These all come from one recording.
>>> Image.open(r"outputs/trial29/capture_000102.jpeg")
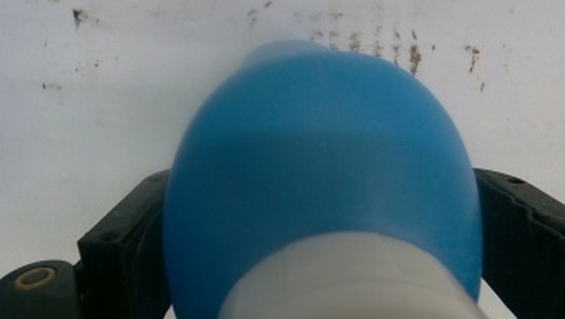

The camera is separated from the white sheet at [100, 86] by 0.21 meters.
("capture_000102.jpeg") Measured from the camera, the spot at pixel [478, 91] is 0.21 meters away.
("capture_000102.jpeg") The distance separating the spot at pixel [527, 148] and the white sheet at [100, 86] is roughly 0.25 meters.
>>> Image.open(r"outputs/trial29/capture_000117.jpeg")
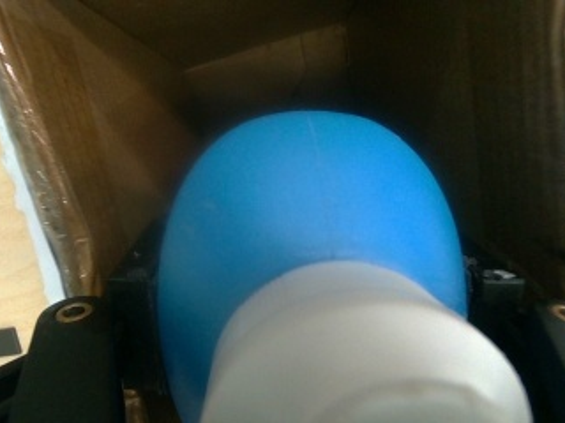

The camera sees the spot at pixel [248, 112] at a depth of 0.23 meters.
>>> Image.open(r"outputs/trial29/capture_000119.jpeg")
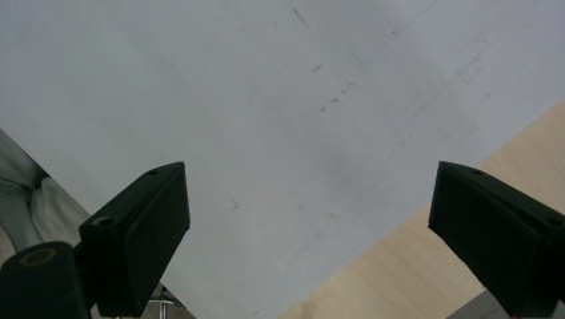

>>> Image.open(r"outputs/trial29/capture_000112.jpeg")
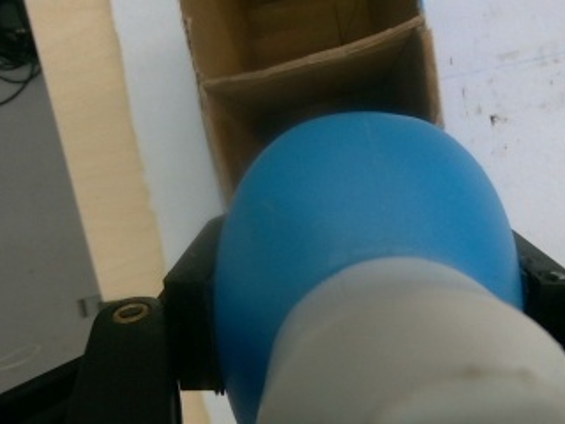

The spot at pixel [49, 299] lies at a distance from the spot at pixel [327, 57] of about 1.35 meters.
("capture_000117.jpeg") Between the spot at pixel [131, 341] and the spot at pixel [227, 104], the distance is 0.18 meters.
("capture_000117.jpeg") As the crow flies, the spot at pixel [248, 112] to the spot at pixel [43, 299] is 0.20 meters.
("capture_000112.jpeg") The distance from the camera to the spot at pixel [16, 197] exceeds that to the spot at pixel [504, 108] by 0.92 meters.
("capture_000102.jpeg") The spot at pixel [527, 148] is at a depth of 0.22 meters.
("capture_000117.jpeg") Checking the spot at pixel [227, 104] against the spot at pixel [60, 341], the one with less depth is the spot at pixel [60, 341].
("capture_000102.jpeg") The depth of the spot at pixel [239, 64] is 0.20 meters.
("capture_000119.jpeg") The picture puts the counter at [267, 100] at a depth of 0.22 meters.
